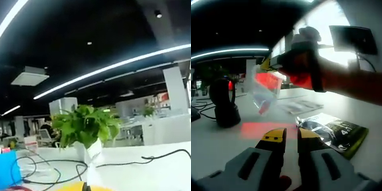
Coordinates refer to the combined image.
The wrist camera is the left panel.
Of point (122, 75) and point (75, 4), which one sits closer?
point (75, 4)

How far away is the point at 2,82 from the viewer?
376.2 centimetres

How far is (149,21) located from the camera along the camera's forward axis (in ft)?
8.142

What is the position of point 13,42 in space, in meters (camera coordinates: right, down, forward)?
(-1.698, -1.185, 2.446)

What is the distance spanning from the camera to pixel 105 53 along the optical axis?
11.722ft

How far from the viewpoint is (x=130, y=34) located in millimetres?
2916

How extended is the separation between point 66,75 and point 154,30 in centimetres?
289.6

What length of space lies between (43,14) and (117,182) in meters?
2.544

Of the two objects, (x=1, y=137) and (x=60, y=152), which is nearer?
(x=60, y=152)

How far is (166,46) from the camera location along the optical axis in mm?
3389

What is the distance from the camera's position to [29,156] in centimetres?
99.7

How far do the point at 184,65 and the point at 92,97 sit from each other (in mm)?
3861

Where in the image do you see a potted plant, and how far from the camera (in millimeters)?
(84,126), 661 millimeters

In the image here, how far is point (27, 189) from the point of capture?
0.157 metres

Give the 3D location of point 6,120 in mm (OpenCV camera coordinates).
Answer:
(-3660, 918, 4879)

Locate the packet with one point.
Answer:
[92,175]

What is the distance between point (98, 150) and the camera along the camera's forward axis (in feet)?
2.265

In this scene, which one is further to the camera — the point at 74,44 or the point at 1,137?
the point at 1,137

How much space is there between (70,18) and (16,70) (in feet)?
7.396
